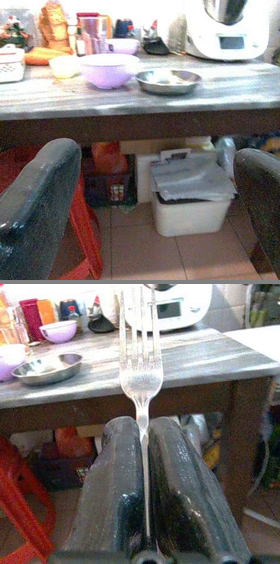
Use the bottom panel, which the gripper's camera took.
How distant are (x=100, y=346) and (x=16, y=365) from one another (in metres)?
0.275

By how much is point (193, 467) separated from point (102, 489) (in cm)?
2.5

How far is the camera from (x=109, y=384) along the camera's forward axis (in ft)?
1.394

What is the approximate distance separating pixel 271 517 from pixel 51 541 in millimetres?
876

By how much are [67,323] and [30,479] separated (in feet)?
2.032

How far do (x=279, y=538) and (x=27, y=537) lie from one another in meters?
0.885

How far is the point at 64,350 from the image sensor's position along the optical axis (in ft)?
2.430

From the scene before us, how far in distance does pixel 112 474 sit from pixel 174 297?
2.609 ft

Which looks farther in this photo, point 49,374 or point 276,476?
point 276,476

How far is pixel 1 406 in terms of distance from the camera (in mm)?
430

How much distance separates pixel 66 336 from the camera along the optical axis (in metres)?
0.840

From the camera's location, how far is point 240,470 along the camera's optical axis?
567mm

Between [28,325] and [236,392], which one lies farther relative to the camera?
[28,325]

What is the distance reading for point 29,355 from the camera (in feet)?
2.412

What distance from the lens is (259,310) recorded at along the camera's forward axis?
0.859 metres

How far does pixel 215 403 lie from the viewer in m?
0.465

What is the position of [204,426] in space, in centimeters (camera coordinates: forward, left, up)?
(105.9, -28.4, -0.8)

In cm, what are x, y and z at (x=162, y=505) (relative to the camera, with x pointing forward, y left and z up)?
(6.4, -0.6, -2.2)

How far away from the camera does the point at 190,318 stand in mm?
721

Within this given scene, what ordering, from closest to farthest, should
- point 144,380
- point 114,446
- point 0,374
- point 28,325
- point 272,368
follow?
point 114,446, point 144,380, point 272,368, point 0,374, point 28,325

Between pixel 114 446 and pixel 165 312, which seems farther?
pixel 165 312

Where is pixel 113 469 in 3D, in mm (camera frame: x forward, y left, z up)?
(63, 7, -12)

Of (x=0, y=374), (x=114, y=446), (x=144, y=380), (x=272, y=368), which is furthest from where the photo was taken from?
(x=0, y=374)
